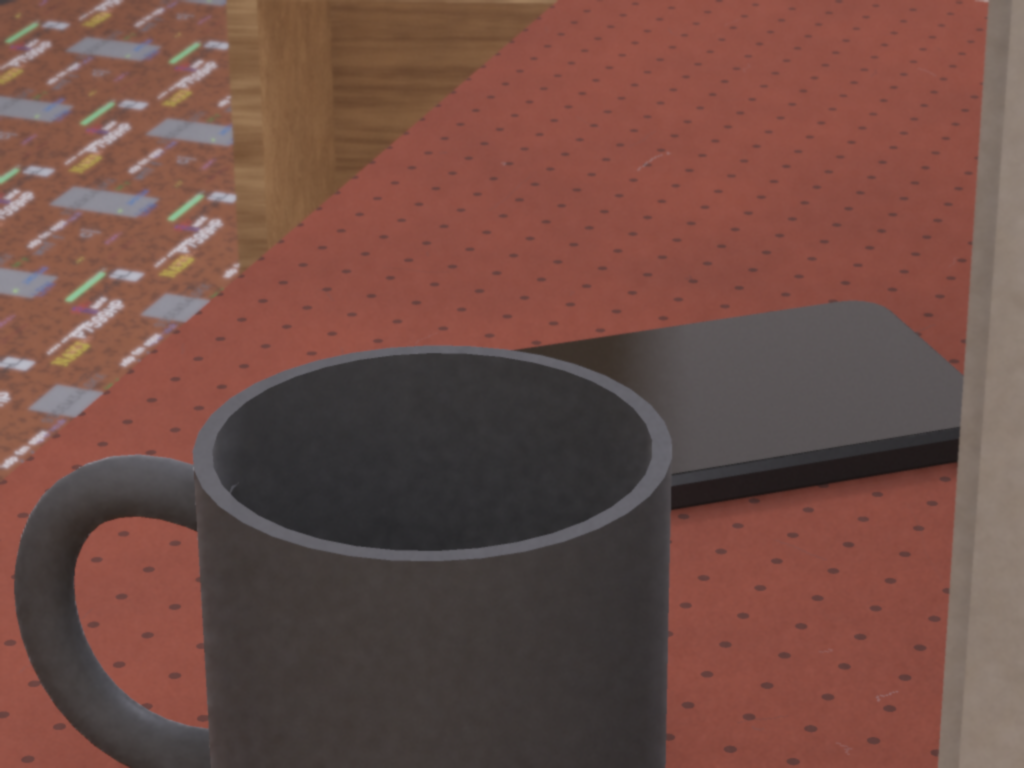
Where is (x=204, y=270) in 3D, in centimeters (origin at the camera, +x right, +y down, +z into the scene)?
(-28.0, -10.3, 270.6)

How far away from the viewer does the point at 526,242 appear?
74.7cm

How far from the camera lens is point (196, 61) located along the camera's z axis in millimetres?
3224

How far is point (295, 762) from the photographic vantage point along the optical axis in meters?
0.45

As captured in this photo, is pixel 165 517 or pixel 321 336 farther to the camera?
pixel 321 336

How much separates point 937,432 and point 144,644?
0.579 ft

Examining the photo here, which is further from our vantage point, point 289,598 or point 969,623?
point 289,598

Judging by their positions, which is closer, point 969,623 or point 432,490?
point 969,623

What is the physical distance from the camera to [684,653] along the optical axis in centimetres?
56.4

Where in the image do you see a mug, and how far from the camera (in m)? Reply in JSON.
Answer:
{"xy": [386, 620], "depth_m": 0.428}

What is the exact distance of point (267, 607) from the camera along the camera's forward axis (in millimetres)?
436

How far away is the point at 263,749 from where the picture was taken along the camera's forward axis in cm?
44.9

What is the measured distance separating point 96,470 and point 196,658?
97 millimetres

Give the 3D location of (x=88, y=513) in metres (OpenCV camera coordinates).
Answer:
(-0.068, 0.021, 0.476)

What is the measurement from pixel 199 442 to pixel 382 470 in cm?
4.6

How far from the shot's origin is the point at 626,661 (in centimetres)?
44.7

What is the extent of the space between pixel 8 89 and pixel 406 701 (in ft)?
9.14

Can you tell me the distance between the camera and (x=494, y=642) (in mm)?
430
